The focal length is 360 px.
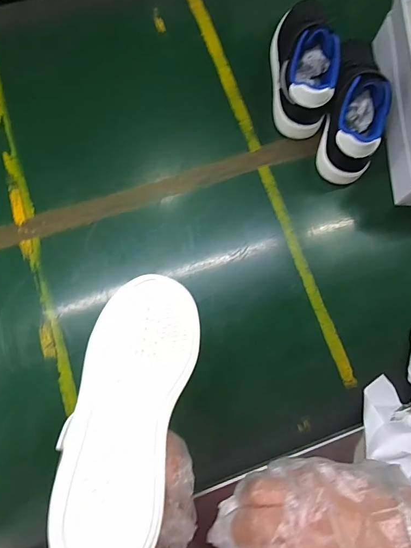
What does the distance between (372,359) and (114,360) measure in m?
0.36

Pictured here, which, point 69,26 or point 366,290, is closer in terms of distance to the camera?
point 366,290

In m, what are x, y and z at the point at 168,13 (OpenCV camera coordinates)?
(-0.063, -0.436, 0.607)

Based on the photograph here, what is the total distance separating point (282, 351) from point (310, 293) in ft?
0.29

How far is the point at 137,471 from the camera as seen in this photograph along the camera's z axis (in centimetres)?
23.4

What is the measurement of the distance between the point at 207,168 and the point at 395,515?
453mm

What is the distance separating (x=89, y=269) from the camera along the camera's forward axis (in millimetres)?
492

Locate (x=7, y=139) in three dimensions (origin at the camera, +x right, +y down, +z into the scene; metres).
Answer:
(-0.295, -0.200, 0.535)

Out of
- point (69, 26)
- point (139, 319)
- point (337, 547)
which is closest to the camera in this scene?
point (337, 547)

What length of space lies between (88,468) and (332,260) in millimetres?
417

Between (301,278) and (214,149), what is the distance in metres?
0.28

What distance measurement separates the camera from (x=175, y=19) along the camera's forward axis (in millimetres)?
606

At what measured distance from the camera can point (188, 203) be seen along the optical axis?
1.680ft

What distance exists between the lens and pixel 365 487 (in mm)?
241

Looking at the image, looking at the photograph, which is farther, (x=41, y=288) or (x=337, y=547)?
(x=41, y=288)

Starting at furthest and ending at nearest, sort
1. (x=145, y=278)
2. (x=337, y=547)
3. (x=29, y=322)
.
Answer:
(x=29, y=322) > (x=145, y=278) > (x=337, y=547)

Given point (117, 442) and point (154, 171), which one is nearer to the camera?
point (117, 442)

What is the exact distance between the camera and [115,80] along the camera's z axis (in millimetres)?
615

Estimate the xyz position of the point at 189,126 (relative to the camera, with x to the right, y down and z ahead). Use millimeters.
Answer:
(-27, -256, 629)

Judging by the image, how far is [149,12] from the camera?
0.60 metres

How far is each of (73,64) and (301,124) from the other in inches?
15.19

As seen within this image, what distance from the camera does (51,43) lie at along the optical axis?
1.920ft

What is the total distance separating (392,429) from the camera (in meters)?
0.42
